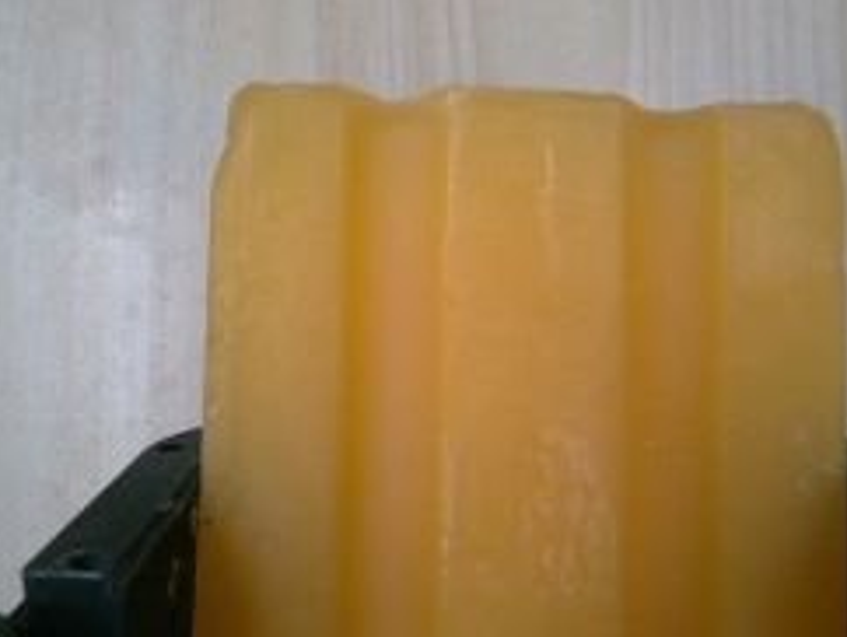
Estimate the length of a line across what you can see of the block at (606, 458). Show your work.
Real size ≈ 6.6 cm
Edge pixels: (204, 458), (845, 458)
Size in the image = 845 − 204 = 641 px
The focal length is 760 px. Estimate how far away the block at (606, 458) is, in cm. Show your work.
Depth = focal length × real size ÷ size in the image = 760 × 6.6 ÷ 641 = 7.8 cm
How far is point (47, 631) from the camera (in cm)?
6.5
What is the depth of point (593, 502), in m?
0.08
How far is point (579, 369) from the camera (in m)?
0.08
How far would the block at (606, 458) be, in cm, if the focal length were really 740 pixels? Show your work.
Depth = focal length × real size ÷ size in the image = 740 × 6.6 ÷ 641 = 7.6 cm
